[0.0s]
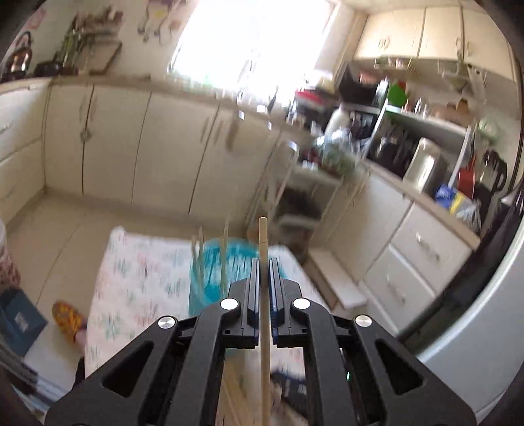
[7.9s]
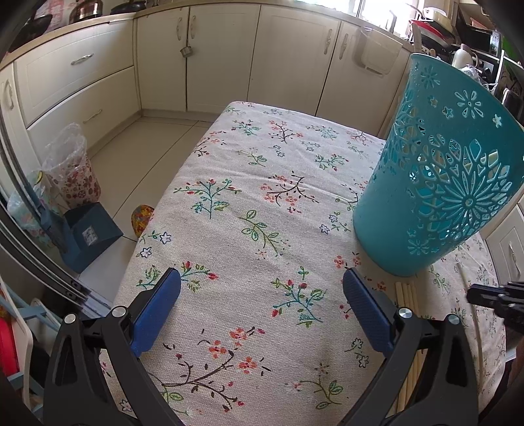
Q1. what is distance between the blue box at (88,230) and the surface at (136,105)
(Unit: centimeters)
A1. 90 cm.

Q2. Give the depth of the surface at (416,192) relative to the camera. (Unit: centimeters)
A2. 10 cm.

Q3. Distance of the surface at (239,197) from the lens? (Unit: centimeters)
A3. 17 cm.

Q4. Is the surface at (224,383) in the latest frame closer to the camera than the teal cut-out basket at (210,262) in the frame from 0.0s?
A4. Yes.

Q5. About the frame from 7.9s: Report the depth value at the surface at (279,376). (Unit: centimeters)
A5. 9 cm.

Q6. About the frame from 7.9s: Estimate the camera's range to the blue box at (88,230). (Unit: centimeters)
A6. 54 cm.

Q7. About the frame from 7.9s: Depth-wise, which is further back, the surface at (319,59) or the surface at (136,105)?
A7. The surface at (136,105).

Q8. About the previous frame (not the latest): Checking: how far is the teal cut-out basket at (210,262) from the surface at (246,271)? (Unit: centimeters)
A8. 6 cm.

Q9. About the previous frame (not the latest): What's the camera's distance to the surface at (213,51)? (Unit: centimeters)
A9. 114 cm.

